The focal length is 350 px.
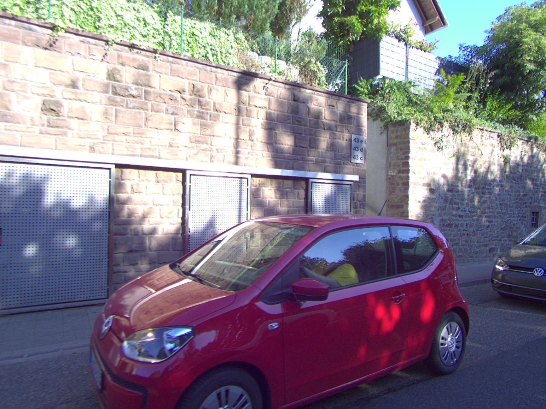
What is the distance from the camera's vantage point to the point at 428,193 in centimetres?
943

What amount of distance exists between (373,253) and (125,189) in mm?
3933

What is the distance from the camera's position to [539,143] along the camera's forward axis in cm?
1259

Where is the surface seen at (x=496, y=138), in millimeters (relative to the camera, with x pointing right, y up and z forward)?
(6791, 1931, 11008)

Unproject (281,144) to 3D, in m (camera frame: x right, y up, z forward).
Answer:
(0.16, 1.14, 6.93)

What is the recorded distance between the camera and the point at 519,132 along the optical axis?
11712mm

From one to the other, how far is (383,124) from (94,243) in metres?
7.74

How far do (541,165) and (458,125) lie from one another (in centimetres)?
562

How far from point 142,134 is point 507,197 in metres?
11.4

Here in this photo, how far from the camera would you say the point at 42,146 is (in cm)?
461

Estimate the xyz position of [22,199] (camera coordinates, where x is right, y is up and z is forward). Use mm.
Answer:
(-3380, 66, 4509)

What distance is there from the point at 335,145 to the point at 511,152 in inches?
291

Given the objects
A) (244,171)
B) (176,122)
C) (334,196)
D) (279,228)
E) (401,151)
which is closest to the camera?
(279,228)

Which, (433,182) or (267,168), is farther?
(433,182)

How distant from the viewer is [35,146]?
4540mm

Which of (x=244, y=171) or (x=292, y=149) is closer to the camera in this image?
(x=244, y=171)

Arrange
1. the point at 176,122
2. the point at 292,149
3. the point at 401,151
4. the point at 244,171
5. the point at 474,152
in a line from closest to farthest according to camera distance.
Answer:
the point at 176,122
the point at 244,171
the point at 292,149
the point at 401,151
the point at 474,152

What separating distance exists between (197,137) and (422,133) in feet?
20.4

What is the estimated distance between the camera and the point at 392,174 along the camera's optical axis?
938 cm

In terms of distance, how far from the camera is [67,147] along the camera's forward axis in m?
4.89

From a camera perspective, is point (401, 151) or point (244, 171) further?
point (401, 151)

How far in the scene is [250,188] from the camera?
6.54 metres

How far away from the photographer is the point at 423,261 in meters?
3.26
